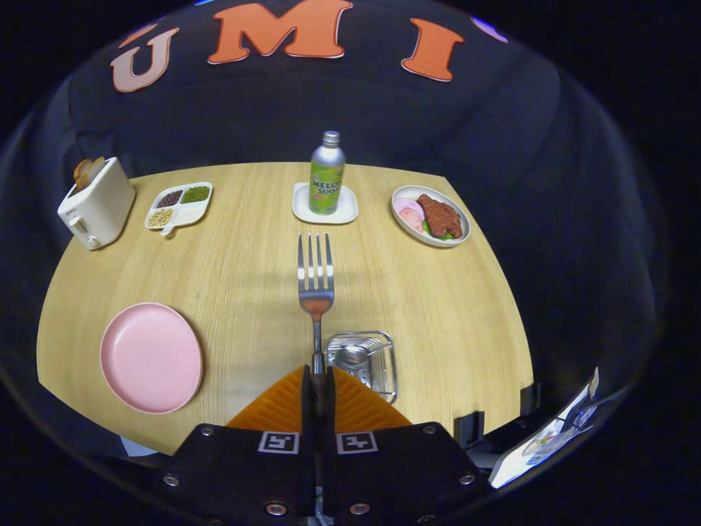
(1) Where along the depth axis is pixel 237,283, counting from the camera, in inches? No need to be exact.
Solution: 14 inches
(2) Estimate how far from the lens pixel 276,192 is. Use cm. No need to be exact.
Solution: 51 centimetres
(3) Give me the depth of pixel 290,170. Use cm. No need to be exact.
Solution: 57 centimetres
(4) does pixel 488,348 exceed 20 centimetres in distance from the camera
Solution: yes
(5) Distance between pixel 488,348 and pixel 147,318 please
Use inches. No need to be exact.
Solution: 22 inches
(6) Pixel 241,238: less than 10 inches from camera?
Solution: no
